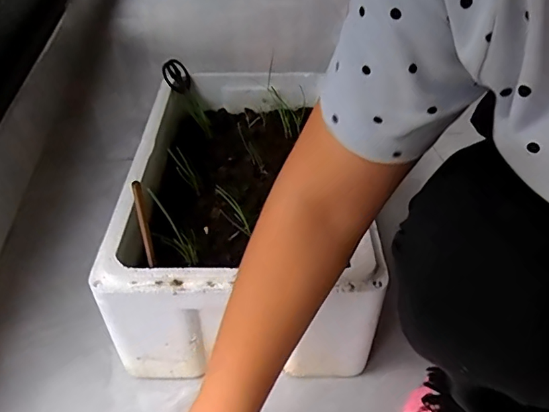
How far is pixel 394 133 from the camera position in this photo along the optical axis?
266 mm

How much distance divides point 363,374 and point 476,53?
452 mm

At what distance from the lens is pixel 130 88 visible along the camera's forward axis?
1394 mm

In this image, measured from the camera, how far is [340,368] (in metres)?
0.541

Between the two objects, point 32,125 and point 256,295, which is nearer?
point 256,295

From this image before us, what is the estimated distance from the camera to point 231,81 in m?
0.785

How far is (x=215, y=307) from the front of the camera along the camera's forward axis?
0.474 m

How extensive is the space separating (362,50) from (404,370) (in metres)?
0.437

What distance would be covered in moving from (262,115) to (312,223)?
48.9cm

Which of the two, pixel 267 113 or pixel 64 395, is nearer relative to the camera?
pixel 64 395

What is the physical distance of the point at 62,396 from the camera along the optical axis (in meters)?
0.550

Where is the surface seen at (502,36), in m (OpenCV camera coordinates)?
(0.090, -0.067, 0.184)

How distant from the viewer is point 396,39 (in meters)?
0.231

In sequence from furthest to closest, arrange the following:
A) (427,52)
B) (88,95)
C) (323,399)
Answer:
(88,95) → (323,399) → (427,52)

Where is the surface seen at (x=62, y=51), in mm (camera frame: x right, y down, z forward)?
(-486, -354, 1067)

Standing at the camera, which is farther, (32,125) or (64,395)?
(32,125)

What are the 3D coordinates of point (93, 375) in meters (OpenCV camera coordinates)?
(-0.221, 0.207, 0.570)

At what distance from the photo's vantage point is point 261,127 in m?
0.765

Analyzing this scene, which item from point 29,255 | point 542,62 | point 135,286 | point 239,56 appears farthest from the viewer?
point 239,56

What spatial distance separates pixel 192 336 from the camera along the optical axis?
50.3cm

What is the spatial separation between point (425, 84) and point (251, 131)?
529 mm

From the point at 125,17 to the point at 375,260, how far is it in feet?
4.513

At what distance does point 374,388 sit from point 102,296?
330 millimetres
